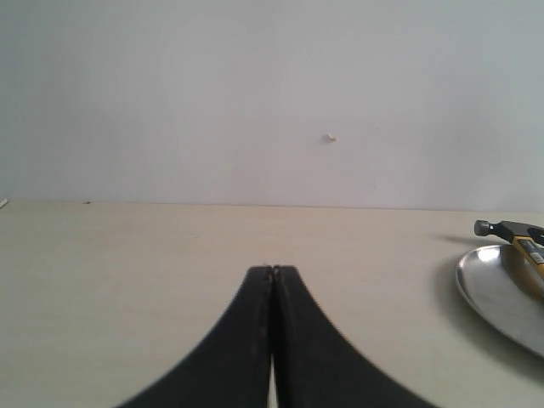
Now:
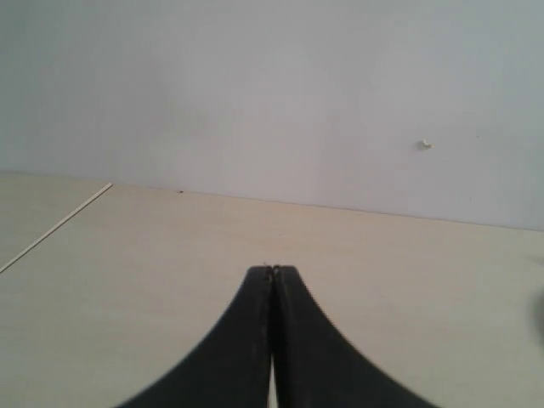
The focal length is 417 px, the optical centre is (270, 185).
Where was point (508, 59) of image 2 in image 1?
[396, 55]
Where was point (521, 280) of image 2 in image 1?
[421, 256]
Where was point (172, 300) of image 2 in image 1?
[82, 318]
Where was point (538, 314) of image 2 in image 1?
[436, 286]
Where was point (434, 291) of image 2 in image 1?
[346, 276]
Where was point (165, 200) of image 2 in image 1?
[71, 212]
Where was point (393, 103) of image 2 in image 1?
[297, 100]
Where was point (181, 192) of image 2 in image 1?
[89, 203]
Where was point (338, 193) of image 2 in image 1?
[254, 190]
